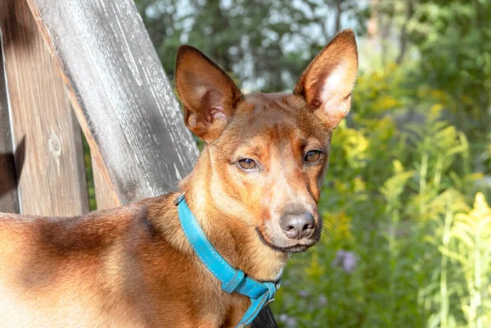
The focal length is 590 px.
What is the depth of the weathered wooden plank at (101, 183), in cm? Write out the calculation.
Edges: (91, 154), (97, 209)
Real size ~ 24.0 cm
Size in the image = sqrt((97 - 91)**2 + (209 - 154)**2) = 55 px
Distance from the camera = focal length * real size / size in the image = 590 * 24.0 / 55 = 257.5 cm
